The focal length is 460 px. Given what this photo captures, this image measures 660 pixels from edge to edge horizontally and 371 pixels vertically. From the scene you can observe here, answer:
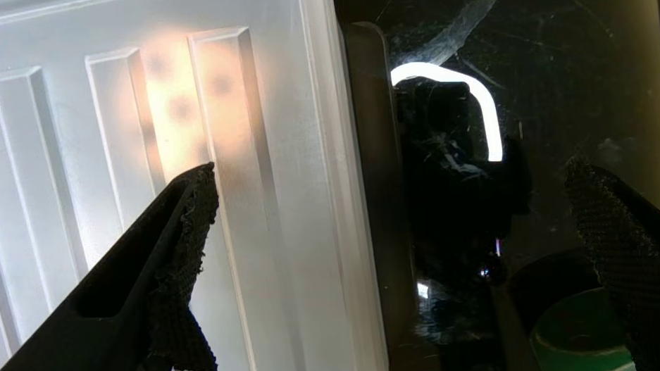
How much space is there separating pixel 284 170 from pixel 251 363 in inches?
2.48

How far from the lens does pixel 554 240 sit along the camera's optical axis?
0.173 m

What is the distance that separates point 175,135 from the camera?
0.480 ft

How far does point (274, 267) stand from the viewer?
0.458 ft

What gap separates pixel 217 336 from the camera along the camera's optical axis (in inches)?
5.74

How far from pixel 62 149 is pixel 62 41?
35 millimetres

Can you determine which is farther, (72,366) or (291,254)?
(291,254)

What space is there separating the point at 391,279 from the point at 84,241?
0.114 m

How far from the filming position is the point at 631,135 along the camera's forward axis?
16.1 cm

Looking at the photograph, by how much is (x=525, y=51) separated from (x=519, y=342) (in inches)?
4.55

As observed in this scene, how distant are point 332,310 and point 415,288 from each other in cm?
5.6

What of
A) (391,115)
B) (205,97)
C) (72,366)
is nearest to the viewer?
(72,366)

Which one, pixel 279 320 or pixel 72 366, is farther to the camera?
pixel 279 320

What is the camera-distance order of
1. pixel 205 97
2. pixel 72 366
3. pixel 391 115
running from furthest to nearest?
pixel 391 115
pixel 205 97
pixel 72 366

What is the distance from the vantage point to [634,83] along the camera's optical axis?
158mm

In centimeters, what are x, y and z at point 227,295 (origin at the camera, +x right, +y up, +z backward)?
(-3.2, -3.4, -14.3)

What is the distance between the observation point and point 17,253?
0.167 metres

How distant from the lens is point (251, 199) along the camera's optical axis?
13.7 centimetres

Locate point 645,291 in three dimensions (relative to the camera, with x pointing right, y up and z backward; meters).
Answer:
(0.060, -0.020, -0.083)

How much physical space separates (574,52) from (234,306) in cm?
14.7

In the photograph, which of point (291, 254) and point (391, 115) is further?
point (391, 115)

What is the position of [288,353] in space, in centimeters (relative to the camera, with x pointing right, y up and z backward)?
(-1.3, -5.3, -14.3)

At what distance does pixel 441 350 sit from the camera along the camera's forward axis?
190 mm
